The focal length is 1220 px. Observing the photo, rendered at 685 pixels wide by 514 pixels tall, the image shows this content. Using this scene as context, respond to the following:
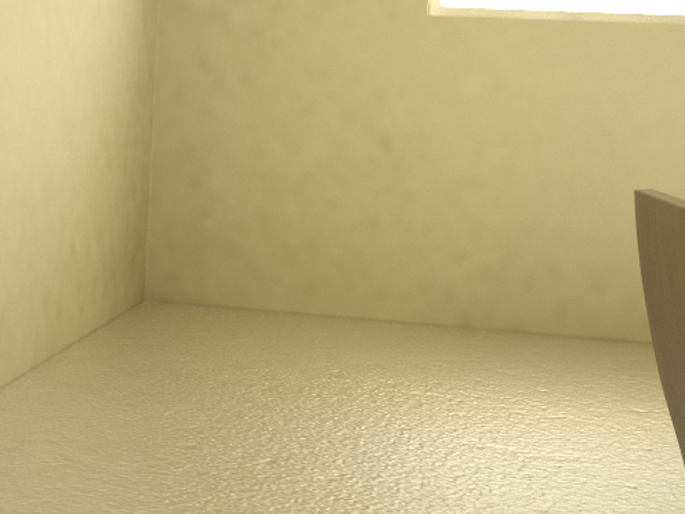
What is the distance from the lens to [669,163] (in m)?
6.03

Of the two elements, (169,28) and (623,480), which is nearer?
(623,480)

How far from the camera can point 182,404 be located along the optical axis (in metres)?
4.33

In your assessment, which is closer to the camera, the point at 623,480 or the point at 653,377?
the point at 623,480

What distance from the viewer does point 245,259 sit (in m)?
6.27

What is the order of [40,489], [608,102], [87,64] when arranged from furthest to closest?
[608,102] → [87,64] → [40,489]

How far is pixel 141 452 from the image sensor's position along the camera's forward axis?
3.72m

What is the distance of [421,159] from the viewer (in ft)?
20.1

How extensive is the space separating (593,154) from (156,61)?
2.22m

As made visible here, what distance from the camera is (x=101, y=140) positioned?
5.34m

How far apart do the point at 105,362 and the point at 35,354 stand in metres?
0.31

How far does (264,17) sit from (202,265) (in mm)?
1312

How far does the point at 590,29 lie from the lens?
236 inches

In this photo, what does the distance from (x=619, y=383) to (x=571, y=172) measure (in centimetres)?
127

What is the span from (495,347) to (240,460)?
230cm

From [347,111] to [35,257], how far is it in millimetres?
2092

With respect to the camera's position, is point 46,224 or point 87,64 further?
point 87,64

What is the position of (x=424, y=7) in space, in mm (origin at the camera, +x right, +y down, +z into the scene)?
(405, -1229, 6039)

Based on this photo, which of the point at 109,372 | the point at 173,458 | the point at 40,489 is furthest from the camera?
the point at 109,372

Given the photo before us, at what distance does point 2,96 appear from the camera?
13.4 feet

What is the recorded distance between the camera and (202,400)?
14.4ft

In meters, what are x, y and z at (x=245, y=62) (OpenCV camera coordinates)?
(-0.49, -0.98, 6.15)

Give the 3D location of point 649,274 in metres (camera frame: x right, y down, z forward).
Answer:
(0.29, 0.01, 1.21)
